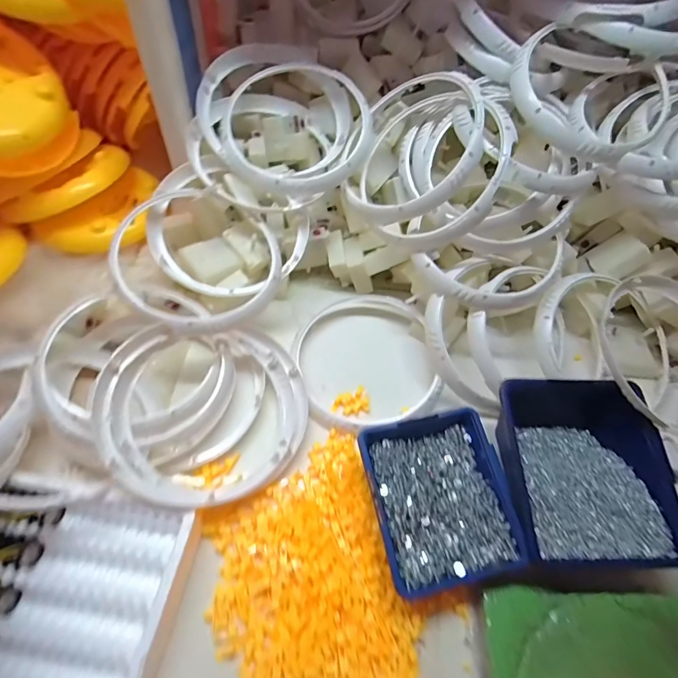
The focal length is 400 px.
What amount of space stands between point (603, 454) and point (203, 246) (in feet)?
1.627

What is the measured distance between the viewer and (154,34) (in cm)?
39.2

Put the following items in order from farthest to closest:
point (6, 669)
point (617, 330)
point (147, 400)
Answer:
1. point (617, 330)
2. point (147, 400)
3. point (6, 669)

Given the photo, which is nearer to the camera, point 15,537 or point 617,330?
point 15,537

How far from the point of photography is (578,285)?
49.1 cm

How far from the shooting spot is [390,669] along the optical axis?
0.319 metres

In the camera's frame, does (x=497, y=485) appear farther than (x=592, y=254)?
No

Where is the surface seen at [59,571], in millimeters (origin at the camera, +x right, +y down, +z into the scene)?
(-233, 194, 336)

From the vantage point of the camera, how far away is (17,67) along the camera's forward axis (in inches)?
18.53

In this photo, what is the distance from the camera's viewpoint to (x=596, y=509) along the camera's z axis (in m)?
0.365

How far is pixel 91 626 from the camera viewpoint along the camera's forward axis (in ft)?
1.054

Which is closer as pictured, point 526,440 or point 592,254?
point 526,440

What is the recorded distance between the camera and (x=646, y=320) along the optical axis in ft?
1.673

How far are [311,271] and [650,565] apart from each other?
1.537ft

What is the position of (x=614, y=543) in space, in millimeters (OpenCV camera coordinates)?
(236, 175, 345)

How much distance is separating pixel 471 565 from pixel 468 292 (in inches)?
10.36

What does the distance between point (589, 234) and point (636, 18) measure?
9.15 inches

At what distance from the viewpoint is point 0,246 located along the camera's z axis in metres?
0.504

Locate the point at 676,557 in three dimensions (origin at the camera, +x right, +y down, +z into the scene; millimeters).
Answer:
(286, 185, 341)

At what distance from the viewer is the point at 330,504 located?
381mm

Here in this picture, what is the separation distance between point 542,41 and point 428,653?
62.5cm

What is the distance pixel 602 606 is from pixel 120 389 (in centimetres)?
46.6

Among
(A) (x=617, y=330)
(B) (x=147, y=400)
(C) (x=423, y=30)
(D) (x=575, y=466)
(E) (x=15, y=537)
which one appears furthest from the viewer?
(C) (x=423, y=30)
